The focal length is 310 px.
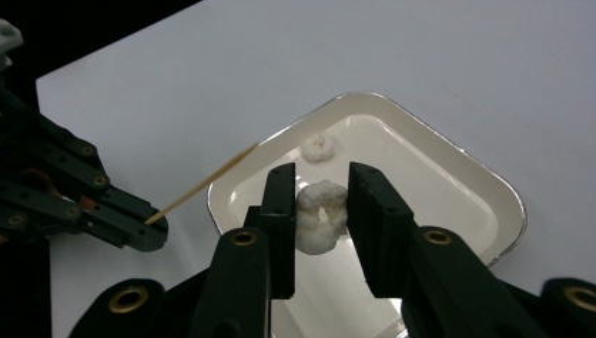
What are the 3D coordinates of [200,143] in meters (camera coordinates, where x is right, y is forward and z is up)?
(-0.086, 0.272, 0.023)

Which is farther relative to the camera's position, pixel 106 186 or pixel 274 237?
pixel 106 186

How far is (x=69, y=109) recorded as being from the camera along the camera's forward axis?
1.160 ft

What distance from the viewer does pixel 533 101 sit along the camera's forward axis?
22.0cm

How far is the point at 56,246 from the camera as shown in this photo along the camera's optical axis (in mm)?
238

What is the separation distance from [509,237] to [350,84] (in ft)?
0.563

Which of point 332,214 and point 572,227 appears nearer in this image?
point 332,214

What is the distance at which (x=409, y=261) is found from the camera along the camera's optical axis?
70mm

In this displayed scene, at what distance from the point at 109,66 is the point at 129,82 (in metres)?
0.064

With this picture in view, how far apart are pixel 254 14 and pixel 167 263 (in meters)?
0.319

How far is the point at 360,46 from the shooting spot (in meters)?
0.304

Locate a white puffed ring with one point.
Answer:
[321, 214]

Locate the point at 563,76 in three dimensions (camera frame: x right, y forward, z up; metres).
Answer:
(0.196, 0.228, 0.068)

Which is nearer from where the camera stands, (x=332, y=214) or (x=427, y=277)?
(x=427, y=277)

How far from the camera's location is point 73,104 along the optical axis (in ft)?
1.172

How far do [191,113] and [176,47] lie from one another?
0.139 meters

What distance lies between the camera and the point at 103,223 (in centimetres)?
16.3

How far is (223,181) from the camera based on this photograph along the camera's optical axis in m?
0.222
